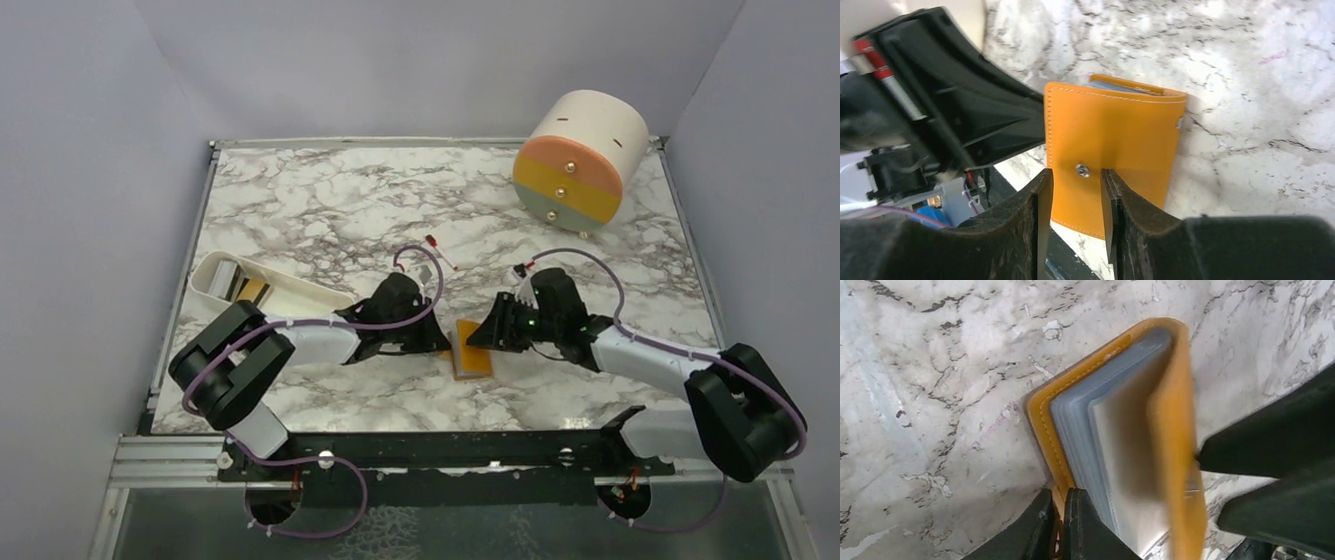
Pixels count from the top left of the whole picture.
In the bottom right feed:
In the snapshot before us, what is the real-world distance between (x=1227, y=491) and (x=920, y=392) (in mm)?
224

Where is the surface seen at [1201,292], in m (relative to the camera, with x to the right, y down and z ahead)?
(0.057, -0.063, 0.202)

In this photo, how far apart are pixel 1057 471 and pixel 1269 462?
88 millimetres

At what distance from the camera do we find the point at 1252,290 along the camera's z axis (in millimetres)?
234

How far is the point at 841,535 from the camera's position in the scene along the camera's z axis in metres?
0.112

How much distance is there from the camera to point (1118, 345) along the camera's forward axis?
168 mm

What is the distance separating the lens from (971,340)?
4.97 inches

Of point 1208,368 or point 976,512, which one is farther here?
point 1208,368

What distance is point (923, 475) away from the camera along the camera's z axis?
125 mm

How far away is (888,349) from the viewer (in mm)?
111

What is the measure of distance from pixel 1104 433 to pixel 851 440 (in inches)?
3.05

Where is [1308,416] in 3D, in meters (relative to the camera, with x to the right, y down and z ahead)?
(0.085, -0.001, 0.152)

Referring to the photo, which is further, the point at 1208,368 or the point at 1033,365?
the point at 1208,368

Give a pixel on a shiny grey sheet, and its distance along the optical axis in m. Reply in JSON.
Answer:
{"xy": [1131, 452], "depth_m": 0.150}

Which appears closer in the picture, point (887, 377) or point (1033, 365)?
point (887, 377)

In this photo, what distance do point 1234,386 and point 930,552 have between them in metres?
0.197

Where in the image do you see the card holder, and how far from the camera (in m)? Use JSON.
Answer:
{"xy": [1175, 398], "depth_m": 0.140}

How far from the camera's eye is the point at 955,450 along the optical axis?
13.0 cm

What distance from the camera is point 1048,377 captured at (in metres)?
0.150
